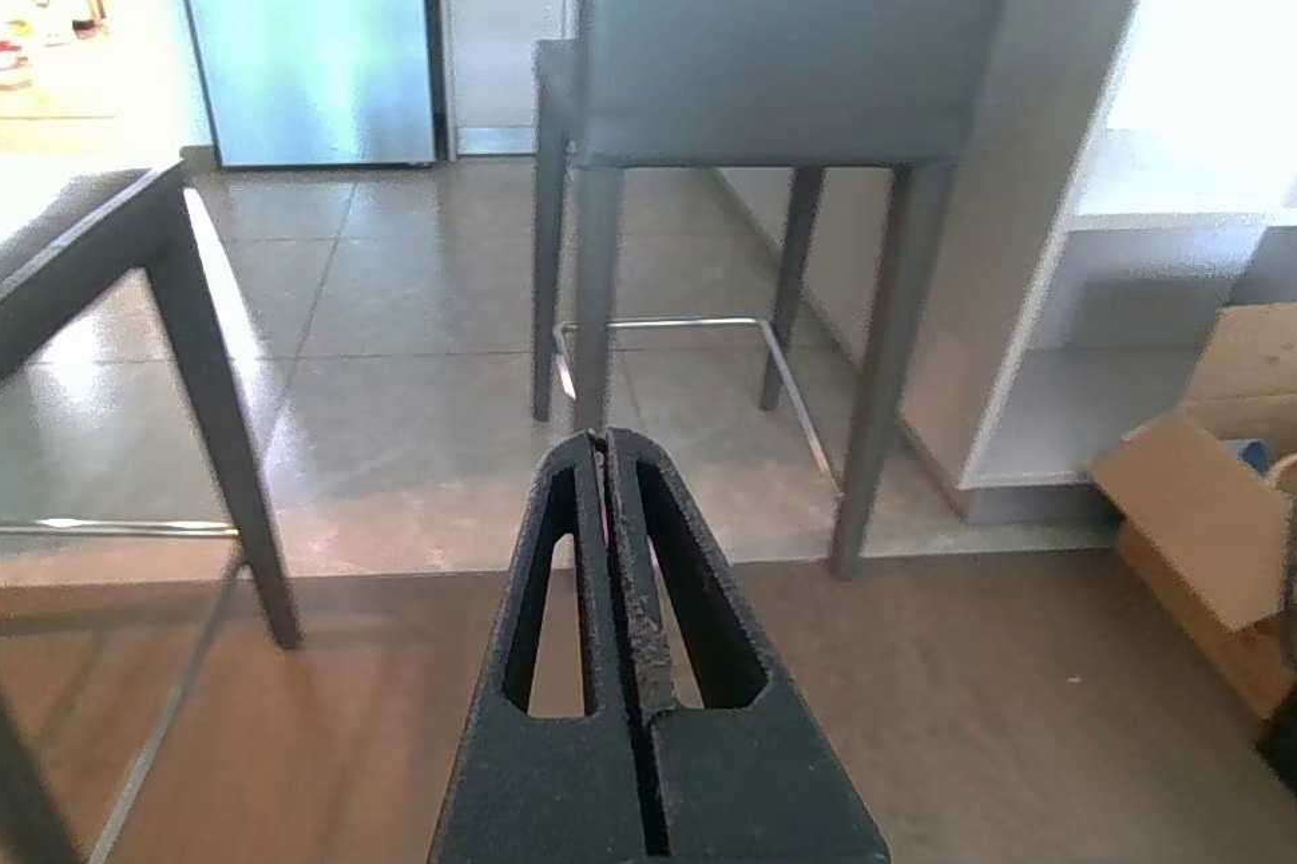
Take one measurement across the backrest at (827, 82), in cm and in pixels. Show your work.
Physical span ≈ 36.6 cm
Edge pixels: (579, 82), (979, 82)
Span in the image = 979 - 579 = 400 px
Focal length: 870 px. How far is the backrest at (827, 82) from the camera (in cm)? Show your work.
Distance from the camera = focal length × physical span / span in the image = 870 × 36.6 / 400 = 79.6 cm
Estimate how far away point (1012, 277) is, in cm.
99.1
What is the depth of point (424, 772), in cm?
91.3
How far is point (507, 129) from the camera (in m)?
2.530
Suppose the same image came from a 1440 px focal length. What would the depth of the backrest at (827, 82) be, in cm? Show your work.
Distance from the camera = focal length × physical span / span in the image = 1440 × 36.6 / 400 = 131.8 cm
